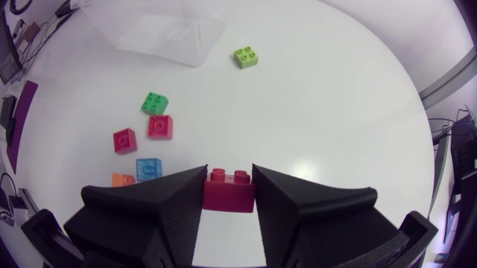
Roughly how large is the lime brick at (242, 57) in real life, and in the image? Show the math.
True size ≈ 3.4 cm
Opposite edges: (235, 60), (255, 54)
Size in pixels = sqrt((255 - 235)^2 + (60 - 54)^2) = 21 px
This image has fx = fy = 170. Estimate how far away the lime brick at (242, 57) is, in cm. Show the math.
Distance = focal length * true size / size in pixels = 170 * 3.4 / 21 = 27.5 cm
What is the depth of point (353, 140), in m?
0.250
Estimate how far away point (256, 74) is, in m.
0.281
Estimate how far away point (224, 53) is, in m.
0.294
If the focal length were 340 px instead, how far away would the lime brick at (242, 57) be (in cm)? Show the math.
Distance = focal length * true size / size in pixels = 340 * 3.4 / 21 = 55.0 cm
